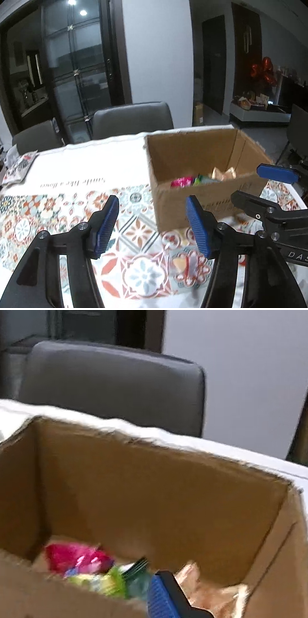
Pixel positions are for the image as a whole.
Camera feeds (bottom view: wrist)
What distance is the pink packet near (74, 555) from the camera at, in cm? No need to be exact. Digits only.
30
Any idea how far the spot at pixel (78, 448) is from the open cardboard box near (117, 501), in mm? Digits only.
61
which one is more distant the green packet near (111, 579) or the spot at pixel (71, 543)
spot at pixel (71, 543)
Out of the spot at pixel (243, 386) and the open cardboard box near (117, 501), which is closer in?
open cardboard box near (117, 501)
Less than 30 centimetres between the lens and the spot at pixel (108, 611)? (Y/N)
Y
